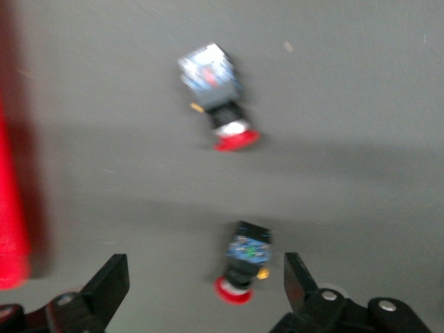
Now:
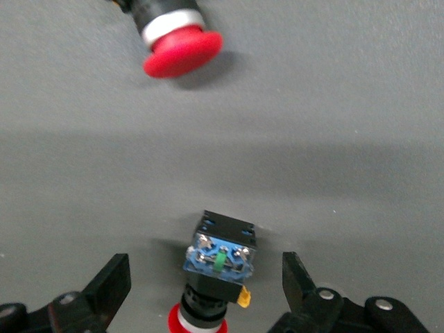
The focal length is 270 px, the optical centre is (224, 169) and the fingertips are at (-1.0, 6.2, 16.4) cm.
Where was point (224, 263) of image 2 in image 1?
[251, 252]
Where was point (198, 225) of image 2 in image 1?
[236, 230]
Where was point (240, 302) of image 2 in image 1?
[261, 275]
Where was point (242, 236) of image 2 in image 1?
[262, 237]
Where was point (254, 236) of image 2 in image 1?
[270, 238]
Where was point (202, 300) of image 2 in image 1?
[238, 273]
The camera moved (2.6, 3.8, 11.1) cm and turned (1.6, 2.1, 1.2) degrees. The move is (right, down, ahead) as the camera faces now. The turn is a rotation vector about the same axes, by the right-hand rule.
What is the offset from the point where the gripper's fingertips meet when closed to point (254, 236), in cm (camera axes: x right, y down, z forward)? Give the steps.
Same point in image 1: (270, 238)
Lens distortion: small
With the camera's turn undone = (270, 238) rotated by (-1.6, -2.1, -1.2) degrees = (262, 245)
Shift in y = 245 - 236 = 9 px, too small to triangulate
Estimated depth ≈ 15.5 cm
Right of the camera = (x - centre x) × depth / focal length = (254 - 224) × 15.5 / 270 = 1.7 cm
Down from the camera = (y - centre y) × depth / focal length = (236 - 169) × 15.5 / 270 = 3.8 cm
Offset = (right, down, depth) - fingertips = (1.7, 3.8, 15.5) - (-1.0, 6.2, 16.4) = (2.7, -2.4, -0.9) cm
Between the fingers? no
